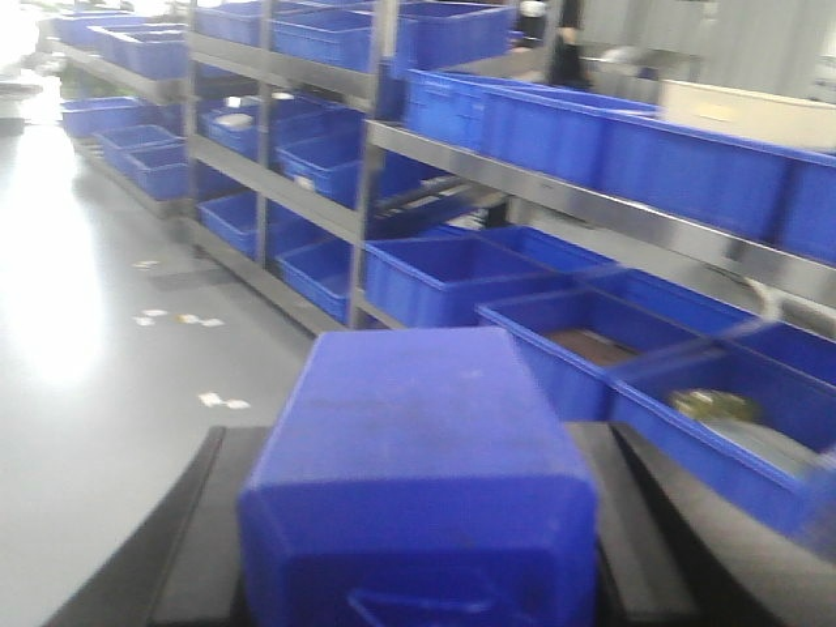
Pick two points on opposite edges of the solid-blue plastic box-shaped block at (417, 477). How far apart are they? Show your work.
Real size ≈ 4.0 cm
Opposite edges: (250, 477), (589, 477)
Size in the image = 589 - 250 = 339 px
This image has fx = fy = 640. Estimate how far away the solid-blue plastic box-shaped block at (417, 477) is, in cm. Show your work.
Depth = focal length × real size / size in the image = 640 × 4.0 / 339 = 7.6 cm
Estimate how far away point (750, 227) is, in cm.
112.1
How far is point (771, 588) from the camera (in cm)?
6.9
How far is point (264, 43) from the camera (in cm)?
215.5
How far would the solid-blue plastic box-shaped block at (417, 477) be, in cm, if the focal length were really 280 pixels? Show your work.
Depth = focal length × real size / size in the image = 280 × 4.0 / 339 = 3.3 cm
